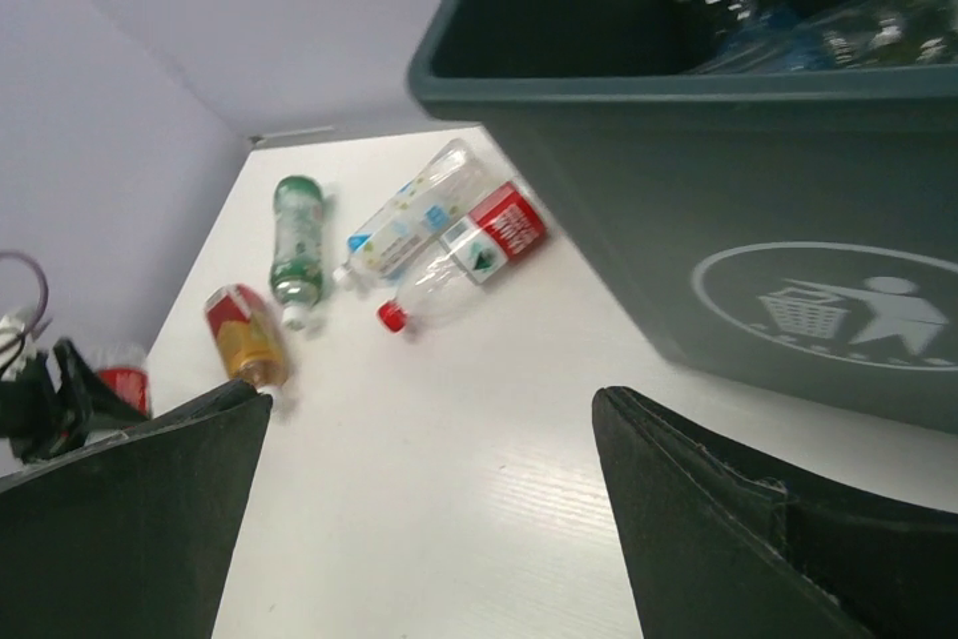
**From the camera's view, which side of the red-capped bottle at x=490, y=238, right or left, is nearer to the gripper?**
left

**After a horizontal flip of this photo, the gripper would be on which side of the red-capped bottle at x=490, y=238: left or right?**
right

